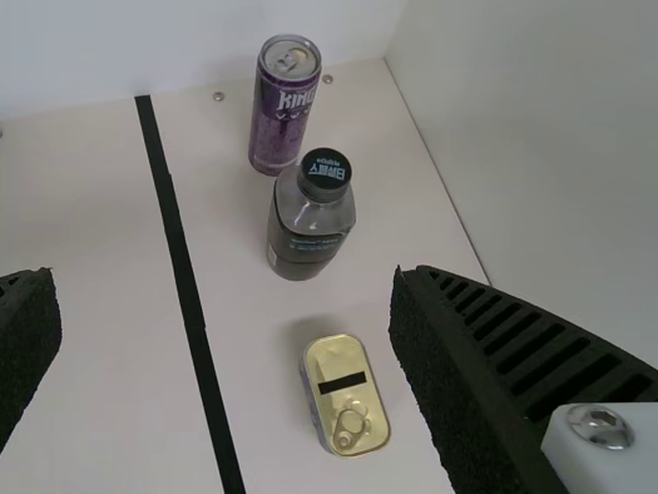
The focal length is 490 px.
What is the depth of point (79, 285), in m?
0.487
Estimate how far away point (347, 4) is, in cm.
54.4
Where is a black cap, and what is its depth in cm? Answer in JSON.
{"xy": [325, 169], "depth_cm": 36.7}
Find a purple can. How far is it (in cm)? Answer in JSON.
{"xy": [288, 63], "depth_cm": 42.4}
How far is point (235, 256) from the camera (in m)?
0.512
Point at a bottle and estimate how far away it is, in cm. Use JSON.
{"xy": [311, 220], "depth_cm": 39.1}
